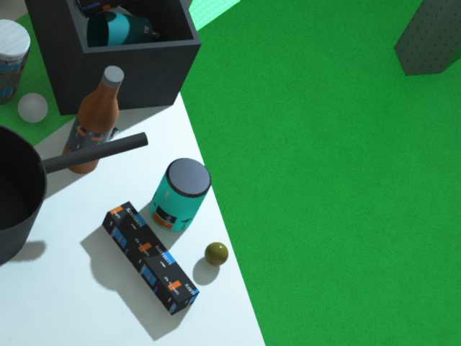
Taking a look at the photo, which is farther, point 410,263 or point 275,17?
point 275,17

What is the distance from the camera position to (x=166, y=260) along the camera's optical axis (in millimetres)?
2514

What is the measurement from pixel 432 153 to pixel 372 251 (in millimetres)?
358

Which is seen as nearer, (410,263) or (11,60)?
(11,60)

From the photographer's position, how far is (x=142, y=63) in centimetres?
259.4

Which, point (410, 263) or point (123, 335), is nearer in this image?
point (123, 335)

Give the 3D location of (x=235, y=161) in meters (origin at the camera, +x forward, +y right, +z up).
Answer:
(3.778, 0.011, 0.028)

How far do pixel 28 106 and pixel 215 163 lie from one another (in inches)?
47.32

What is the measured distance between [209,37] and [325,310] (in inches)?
30.23

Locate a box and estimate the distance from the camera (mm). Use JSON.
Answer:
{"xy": [150, 258], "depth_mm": 2508}

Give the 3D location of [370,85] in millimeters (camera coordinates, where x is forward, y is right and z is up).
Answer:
(4034, 348, 217)

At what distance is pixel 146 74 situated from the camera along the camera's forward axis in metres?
2.628

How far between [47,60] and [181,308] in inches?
19.18

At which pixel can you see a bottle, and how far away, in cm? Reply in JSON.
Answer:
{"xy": [95, 118], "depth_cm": 248.7}

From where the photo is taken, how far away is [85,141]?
253.2cm

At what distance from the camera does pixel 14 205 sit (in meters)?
2.527

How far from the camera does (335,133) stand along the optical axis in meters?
3.914

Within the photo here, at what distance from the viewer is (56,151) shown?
261.4cm

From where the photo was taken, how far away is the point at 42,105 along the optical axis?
259.9 cm
